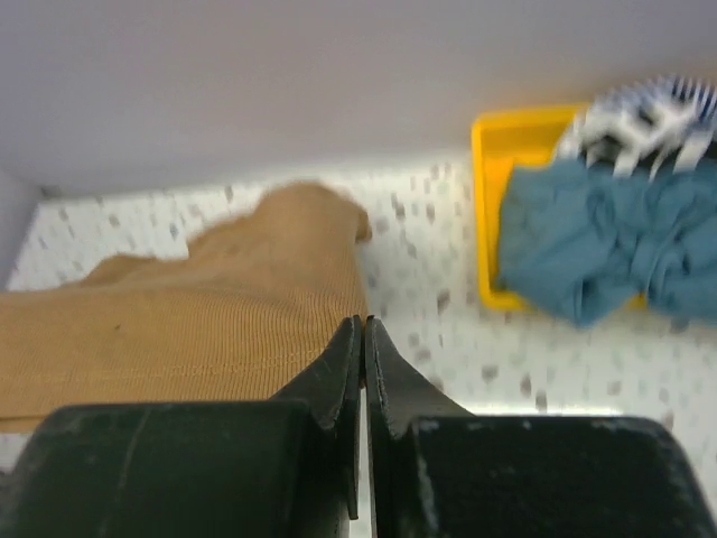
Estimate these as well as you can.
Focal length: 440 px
Input: How far apart, point to point, are the spot at pixel 233,127 and the spot at pixel 436,82? Measure in m. A rough figure will do.
Output: 0.28 m.
Input: Can you tell how far the spot at pixel 663,178 is from the camera? Measure in m. A rough figure will do.
Output: 0.44 m.
Input: From the camera, how far is the spot at pixel 208,194? Measure in m. A rough figure will do.
Output: 0.69 m.
